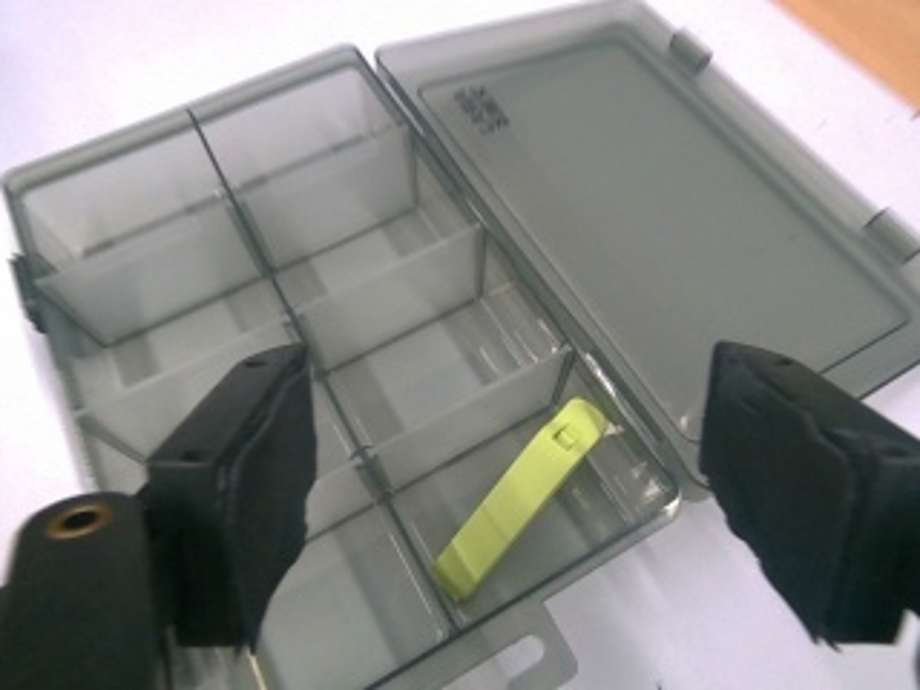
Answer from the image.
**Find the depth of the yellow-green bar. Measure in cm.**
17.1 centimetres, roughly.

**Could a parallel gripper set to 3 centimetres close around the yellow-green bar?**
yes

**From end to end, how long is the yellow-green bar? Measure in cm.**
Around 6.4 centimetres long.

